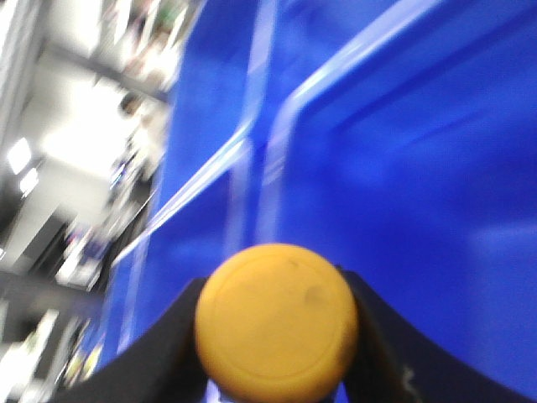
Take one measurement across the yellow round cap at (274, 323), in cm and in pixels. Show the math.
Actual size ≈ 3.5 cm
Opposite edges: (195, 323), (357, 323)
Size in pixels = 357 − 195 = 162 px
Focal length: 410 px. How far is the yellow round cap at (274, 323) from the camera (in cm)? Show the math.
Distance = focal length × actual size ÷ size in pixels = 410 × 3.5 ÷ 162 = 8.9 cm
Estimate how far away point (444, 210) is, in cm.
28.7
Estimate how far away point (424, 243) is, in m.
0.274
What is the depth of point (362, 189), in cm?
26.1
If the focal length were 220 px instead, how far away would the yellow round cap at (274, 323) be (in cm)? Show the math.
Distance = focal length × actual size ÷ size in pixels = 220 × 3.5 ÷ 162 = 4.8 cm
